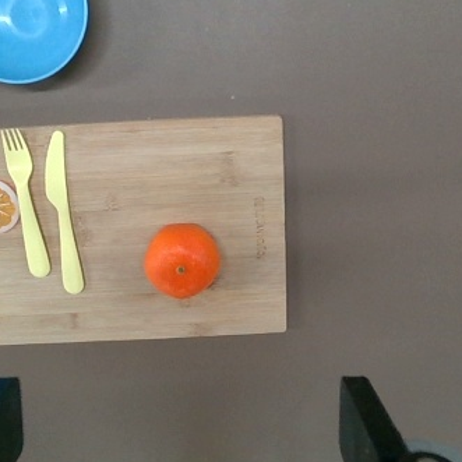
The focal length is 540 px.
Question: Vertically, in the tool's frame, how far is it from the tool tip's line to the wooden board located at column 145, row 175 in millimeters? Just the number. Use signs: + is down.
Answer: -37

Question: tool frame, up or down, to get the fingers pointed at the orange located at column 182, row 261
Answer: down

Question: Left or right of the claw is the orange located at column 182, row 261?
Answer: left

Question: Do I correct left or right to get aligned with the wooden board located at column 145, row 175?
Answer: left

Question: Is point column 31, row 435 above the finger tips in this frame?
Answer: no

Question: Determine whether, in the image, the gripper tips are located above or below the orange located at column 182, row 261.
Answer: below

